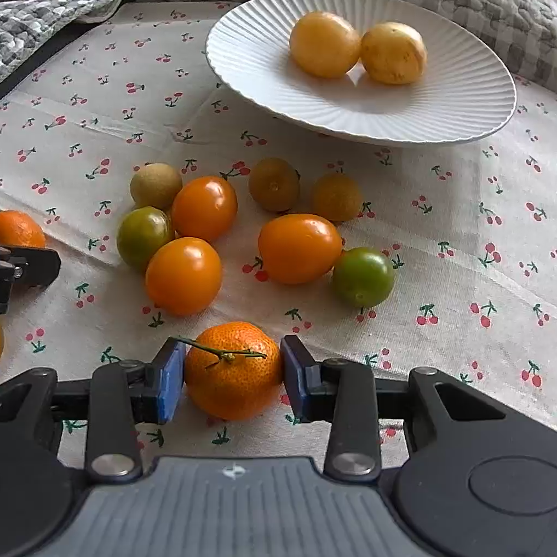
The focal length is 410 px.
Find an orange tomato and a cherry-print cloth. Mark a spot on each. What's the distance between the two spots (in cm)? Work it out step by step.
Orange tomato: at (185, 273), depth ≈ 17.1 cm
Cherry-print cloth: at (526, 243), depth ≈ 19.4 cm
Gap across the image ≈ 19.3 cm
Depth gap = 19.4 − 17.1 = 2.3 cm
Distance = √(gap across the image² + depth gap²) = √(19.3² + 2.3²) = 19.4 cm
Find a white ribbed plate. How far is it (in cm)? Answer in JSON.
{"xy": [461, 99], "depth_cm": 22.6}
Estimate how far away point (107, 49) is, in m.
0.34
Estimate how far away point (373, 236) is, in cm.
20.3
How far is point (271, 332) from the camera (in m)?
0.18
